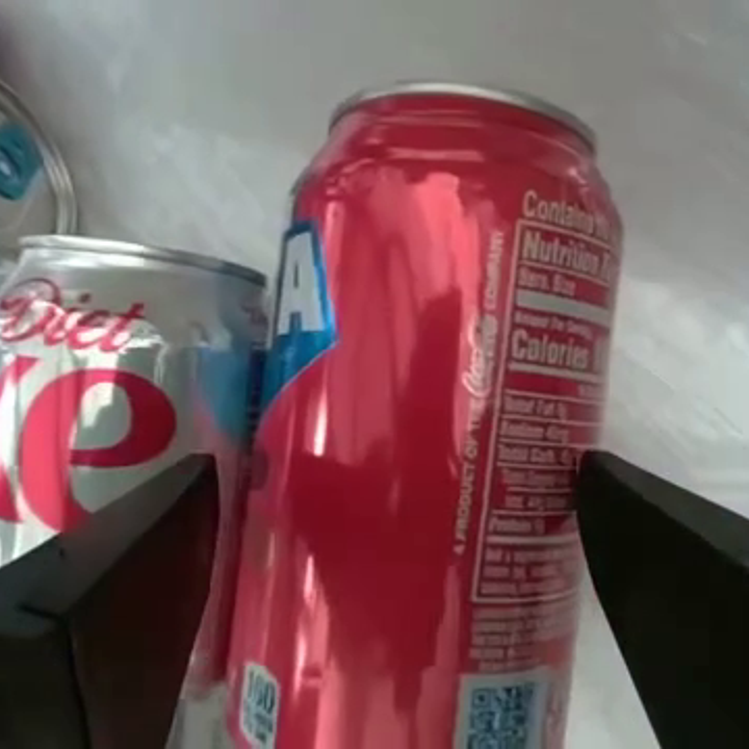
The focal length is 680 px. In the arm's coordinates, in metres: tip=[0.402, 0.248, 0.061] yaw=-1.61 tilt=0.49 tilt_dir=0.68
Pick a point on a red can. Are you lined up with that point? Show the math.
Red can: at (437, 417)
Where the gripper would land: (408, 488)
Gap right in the picture ≈ 0.007 m
Gap up in the picture ≈ 0.013 m
Picture right, in the arm's axes = (cos(yaw), sin(yaw)) = (cos(-1.61), sin(-1.61)) = (-0.039, -0.999)
Picture up, in the arm's axes = (-sin(yaw), cos(yaw)) = (0.999, -0.039)
Move = gap right × picture right + gap up × picture up = 0.007 × (-0.039, -0.999) + 0.013 × (0.999, -0.039) = (0.013, -0.007) m
Goal = tip + move = (0.402, 0.248) + (0.013, -0.007) = (0.415, 0.241) m
Distance to move = √(0.013² + (-0.007)²) = 0.015 m
Lined up (within 0.02 m)? 0.015 < 0.02, so yes
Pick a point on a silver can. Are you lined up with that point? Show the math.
Silver can: at (102, 417)
Where the gripper would land: (408, 488)
Gap right in the picture ≈ -0.053 m
Gap up in the picture ≈ 0.011 m
Picture right, in the arm's axes = (cos(yaw), sin(yaw)) = (cos(-1.61), sin(-1.61)) = (-0.039, -0.999)
Picture up, in the arm's axes = (-sin(yaw), cos(yaw)) = (0.999, -0.039)
Move = gap right × picture right + gap up × picture up = -0.053 × (-0.039, -0.999) + 0.011 × (0.999, -0.039) = (0.013, 0.053) m
Goal = tip + move = (0.402, 0.248) + (0.013, 0.053) = (0.415, 0.301) m
Distance to move = √(0.013² + 0.053²) = 0.055 m
Lined up (within 0.02 m)? 0.055 ≥ 0.02, so no
